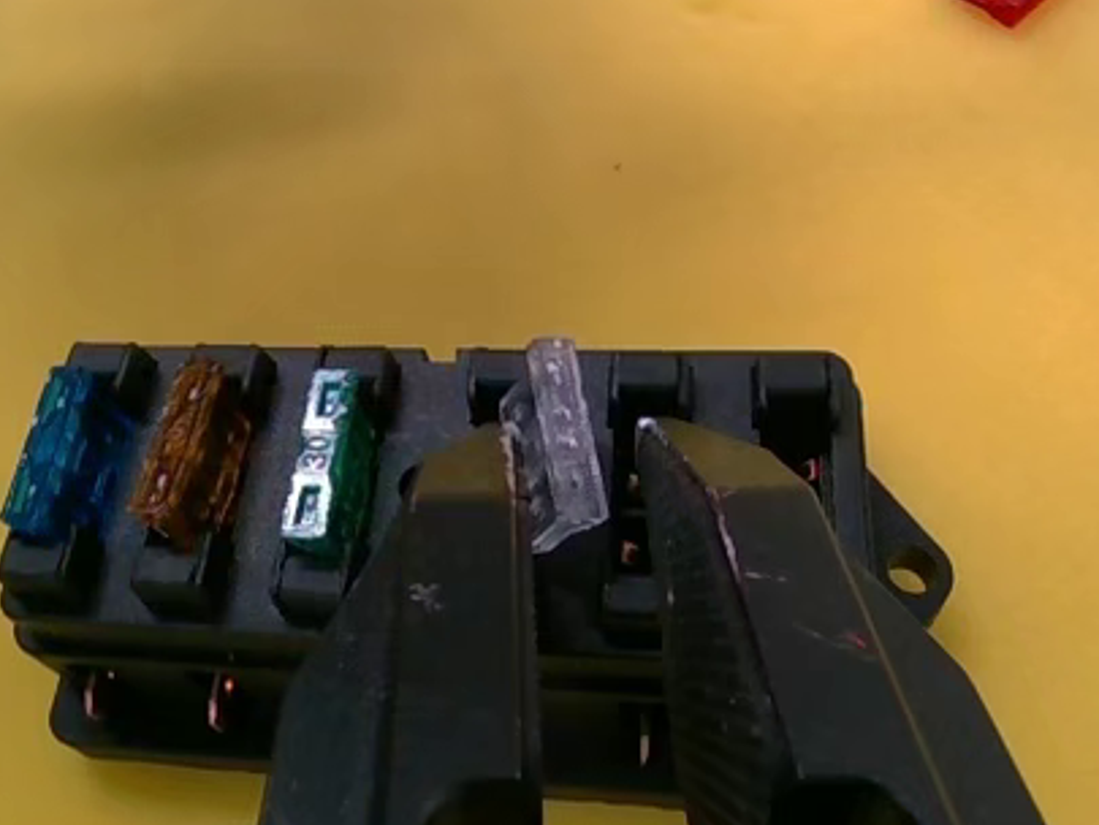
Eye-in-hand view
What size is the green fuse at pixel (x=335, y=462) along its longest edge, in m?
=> 0.021 m.
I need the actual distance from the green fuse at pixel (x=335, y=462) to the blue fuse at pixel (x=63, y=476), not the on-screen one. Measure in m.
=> Best guess: 0.031 m.
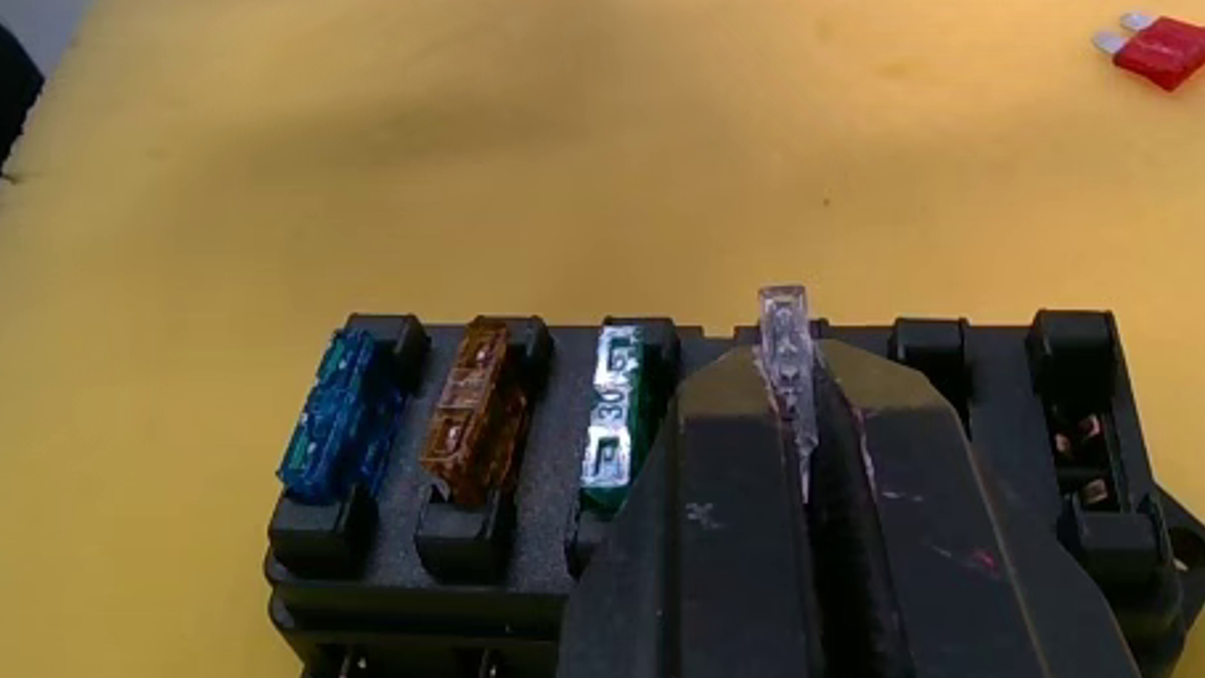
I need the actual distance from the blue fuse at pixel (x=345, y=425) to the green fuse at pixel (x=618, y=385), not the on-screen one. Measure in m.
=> Best guess: 0.030 m.
